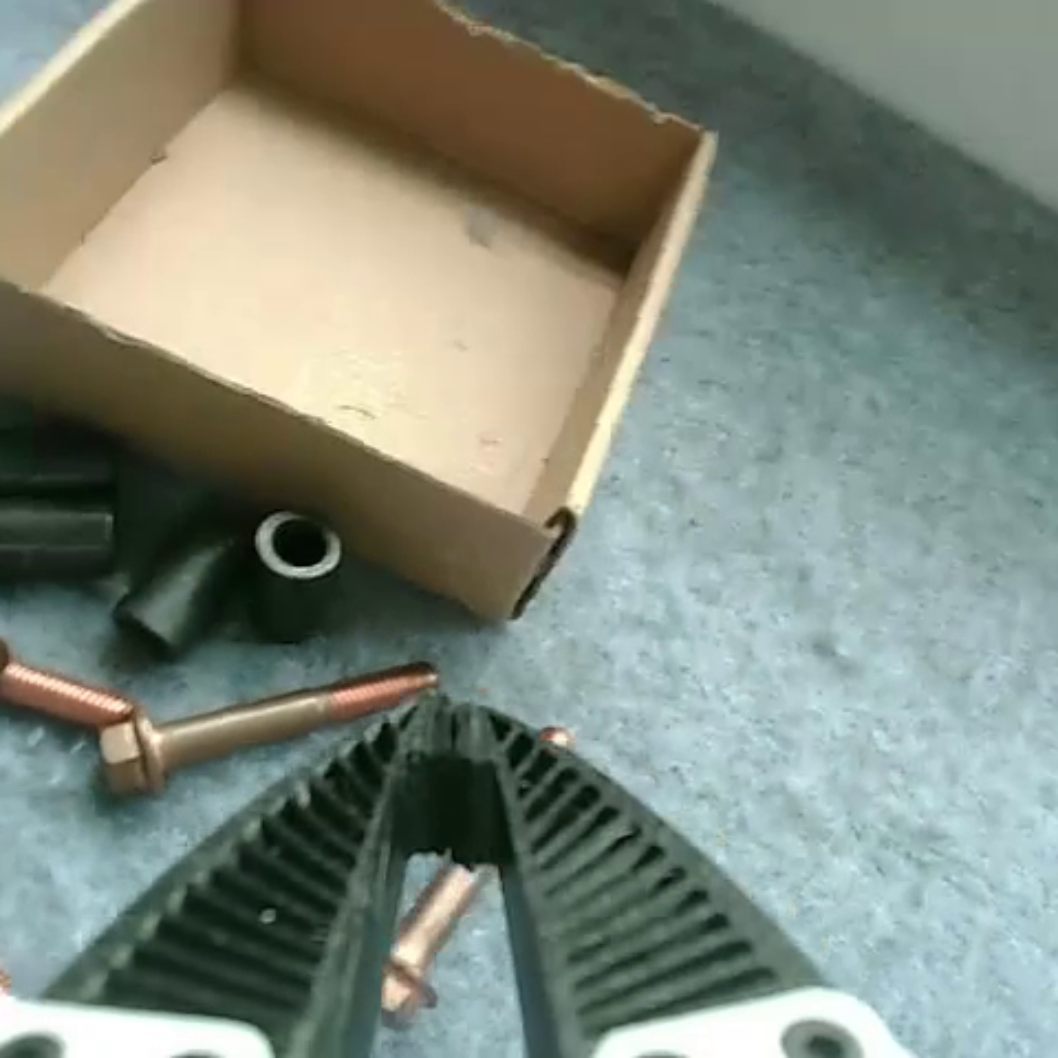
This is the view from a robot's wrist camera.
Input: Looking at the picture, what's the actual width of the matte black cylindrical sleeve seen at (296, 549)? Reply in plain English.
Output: Maybe 0.018 m.
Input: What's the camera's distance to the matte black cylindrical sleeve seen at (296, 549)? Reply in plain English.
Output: Depth: 0.222 m.
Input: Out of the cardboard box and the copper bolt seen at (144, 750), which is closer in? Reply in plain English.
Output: The closer one is the copper bolt.
